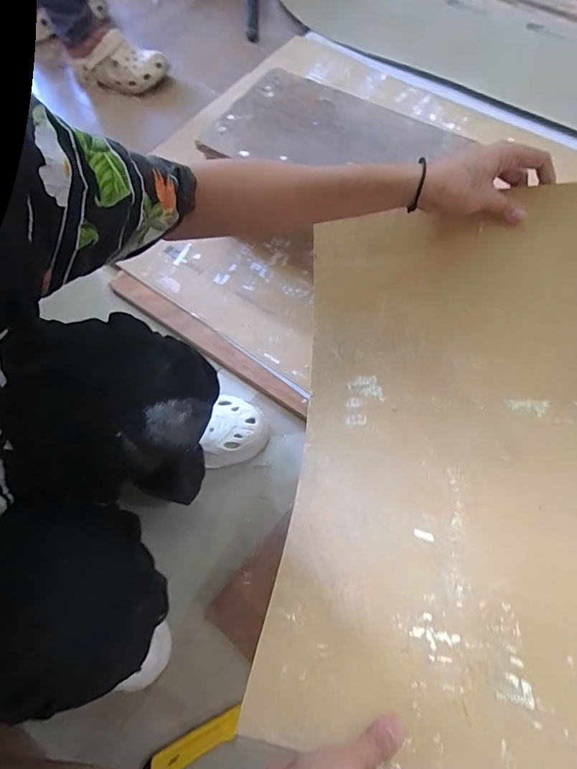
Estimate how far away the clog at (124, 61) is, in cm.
105.2
